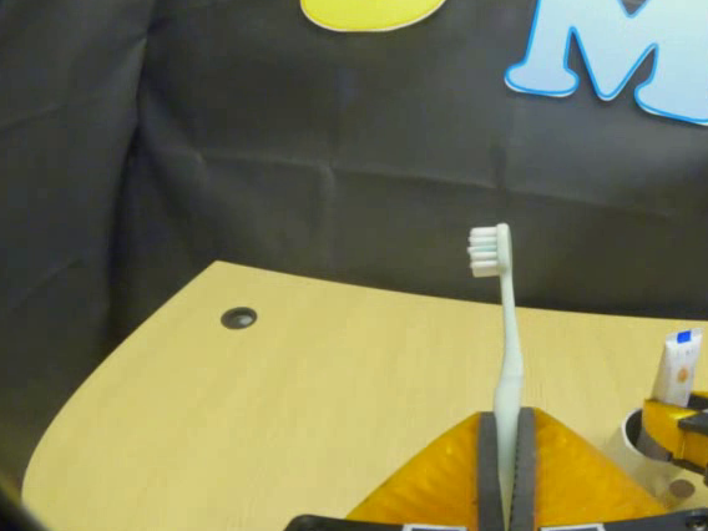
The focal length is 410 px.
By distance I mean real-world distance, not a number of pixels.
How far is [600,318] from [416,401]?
432 mm

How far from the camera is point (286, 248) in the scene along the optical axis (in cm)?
89.3

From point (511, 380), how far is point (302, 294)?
2.135ft

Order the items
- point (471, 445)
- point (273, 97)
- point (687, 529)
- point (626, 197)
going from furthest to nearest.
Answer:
point (273, 97) > point (626, 197) > point (471, 445) > point (687, 529)

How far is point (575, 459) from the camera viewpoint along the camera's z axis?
3.54 inches

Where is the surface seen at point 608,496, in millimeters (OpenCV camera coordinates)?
(54, 67, 68)

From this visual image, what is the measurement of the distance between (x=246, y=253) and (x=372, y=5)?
0.66 m

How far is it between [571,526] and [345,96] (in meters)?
0.79

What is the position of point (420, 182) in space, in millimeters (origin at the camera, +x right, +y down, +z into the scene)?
(120, -177, 732)

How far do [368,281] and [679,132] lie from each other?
0.72m

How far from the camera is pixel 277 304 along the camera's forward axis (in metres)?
0.73

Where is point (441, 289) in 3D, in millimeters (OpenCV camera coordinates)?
(179, 57, 803)

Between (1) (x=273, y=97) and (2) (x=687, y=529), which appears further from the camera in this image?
(1) (x=273, y=97)

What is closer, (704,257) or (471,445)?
(471,445)

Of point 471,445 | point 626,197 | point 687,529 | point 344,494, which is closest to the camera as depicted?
point 687,529

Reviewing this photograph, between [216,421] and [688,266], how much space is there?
89.6 cm

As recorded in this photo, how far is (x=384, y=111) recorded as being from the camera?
703 millimetres

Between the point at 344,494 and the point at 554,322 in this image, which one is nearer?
the point at 344,494

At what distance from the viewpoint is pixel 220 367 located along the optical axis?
568 millimetres

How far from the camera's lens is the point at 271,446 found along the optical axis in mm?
435

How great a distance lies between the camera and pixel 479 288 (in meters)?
0.78

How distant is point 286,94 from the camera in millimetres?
759

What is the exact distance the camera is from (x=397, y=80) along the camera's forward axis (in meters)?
0.67
